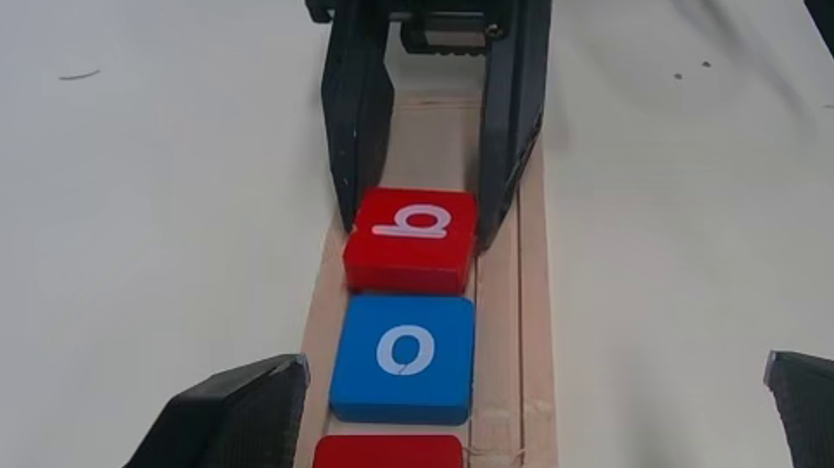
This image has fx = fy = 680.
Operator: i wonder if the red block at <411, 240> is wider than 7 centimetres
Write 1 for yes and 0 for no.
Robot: 0
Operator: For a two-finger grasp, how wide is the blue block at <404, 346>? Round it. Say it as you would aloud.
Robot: Three centimetres
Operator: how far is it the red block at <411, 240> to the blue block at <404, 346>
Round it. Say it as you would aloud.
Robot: Three centimetres
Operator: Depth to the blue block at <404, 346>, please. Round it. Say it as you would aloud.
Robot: Sixteen centimetres
